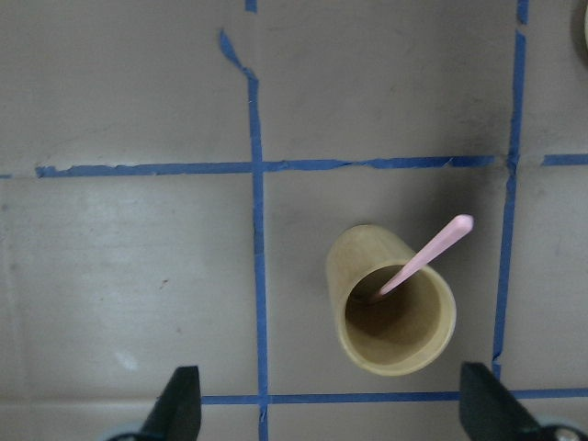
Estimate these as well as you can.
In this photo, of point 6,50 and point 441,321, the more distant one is point 6,50.
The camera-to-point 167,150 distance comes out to 15.5 in.
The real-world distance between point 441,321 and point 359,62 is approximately 9.1 in.
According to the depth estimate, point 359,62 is 14.9 in from the camera.
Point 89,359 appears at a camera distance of 17.1 in.
